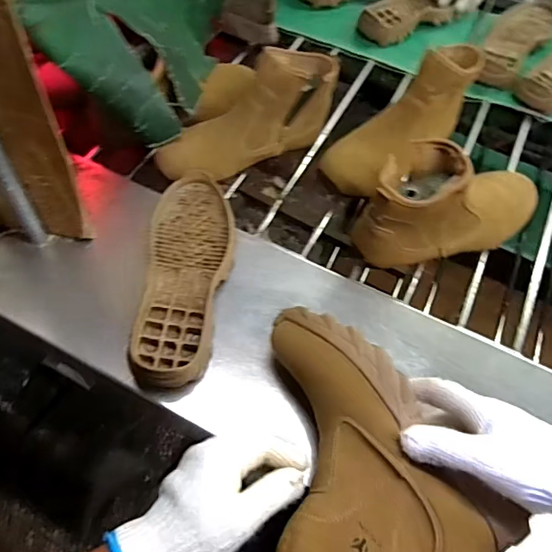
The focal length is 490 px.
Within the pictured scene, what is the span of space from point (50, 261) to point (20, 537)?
69.3 cm

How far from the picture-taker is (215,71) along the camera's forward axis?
2.353 ft

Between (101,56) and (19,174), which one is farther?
(101,56)

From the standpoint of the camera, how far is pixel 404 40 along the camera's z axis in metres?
0.89

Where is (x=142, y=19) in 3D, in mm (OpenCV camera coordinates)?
(-169, -324, 589)

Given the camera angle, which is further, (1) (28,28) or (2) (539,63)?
(2) (539,63)

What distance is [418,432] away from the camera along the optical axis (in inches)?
15.79

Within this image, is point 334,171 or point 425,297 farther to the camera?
point 425,297

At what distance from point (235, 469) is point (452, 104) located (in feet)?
1.88

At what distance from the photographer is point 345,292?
58.6 cm

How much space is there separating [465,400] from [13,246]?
53.0 centimetres

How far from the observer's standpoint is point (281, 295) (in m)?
0.58

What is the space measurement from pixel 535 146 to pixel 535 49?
0.32m

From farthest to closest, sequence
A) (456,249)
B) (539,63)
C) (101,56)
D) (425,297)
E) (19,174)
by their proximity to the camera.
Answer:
(425,297) → (539,63) → (456,249) → (101,56) → (19,174)

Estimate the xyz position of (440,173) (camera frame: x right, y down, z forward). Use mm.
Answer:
(189, -121, 577)

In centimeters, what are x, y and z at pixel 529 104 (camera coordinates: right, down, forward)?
(41.8, -28.8, 82.8)

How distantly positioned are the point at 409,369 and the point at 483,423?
0.14 m

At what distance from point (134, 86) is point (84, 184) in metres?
0.15

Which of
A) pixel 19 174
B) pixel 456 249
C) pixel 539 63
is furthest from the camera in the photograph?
pixel 539 63

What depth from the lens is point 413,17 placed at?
2.948ft

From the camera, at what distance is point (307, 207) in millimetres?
990

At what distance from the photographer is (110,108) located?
59.6 cm

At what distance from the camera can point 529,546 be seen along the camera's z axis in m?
0.54
